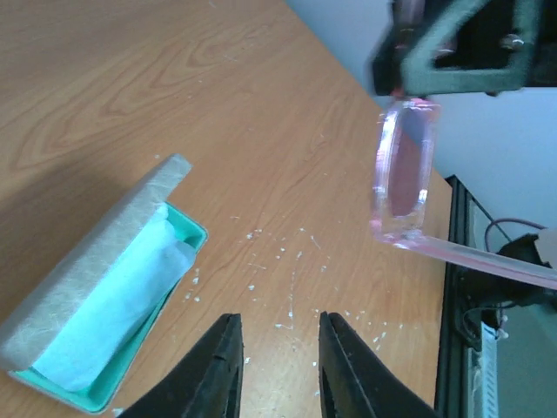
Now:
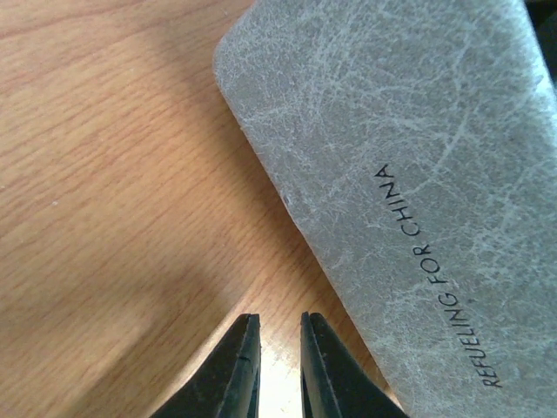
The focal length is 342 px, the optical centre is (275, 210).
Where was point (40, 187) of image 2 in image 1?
out of view
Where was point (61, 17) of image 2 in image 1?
out of view
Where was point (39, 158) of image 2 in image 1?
out of view
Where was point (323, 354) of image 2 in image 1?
on the gripper
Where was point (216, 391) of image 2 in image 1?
on the gripper
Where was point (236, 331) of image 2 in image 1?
on the gripper
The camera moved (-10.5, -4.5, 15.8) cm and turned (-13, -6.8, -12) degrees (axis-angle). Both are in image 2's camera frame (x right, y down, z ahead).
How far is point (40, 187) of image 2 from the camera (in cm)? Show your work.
Match in image 1: out of view, so can't triangulate
Depth ≈ 8.6 cm
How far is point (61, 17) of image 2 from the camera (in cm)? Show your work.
Match in image 1: out of view, so can't triangulate
Depth ≈ 9.3 cm
